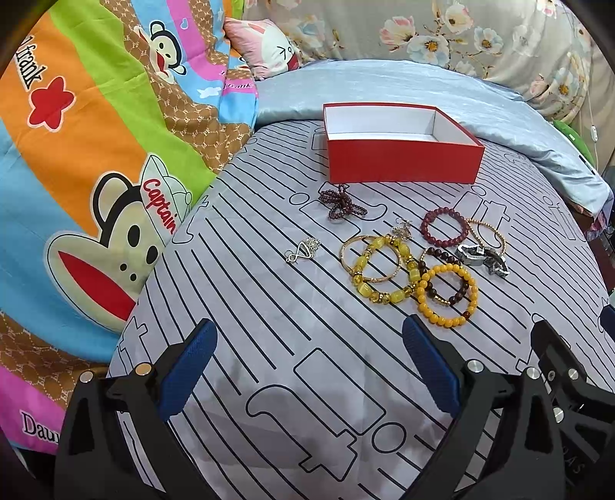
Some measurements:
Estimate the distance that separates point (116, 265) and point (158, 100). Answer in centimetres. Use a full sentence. In the real scene, point (116, 265) and point (158, 100) are separated by 29.6 centimetres, point to point.
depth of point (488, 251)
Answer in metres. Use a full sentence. Point (488, 251) has a depth from the camera of 0.200 metres.
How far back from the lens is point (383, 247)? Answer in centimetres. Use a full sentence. From where the picture was taken, point (383, 247) is about 23.7 centimetres away.
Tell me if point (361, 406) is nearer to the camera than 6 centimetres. No.
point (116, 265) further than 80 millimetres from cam Yes.
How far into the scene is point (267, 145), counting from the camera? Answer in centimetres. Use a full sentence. Point (267, 145) has a depth from the camera of 41.8 centimetres.
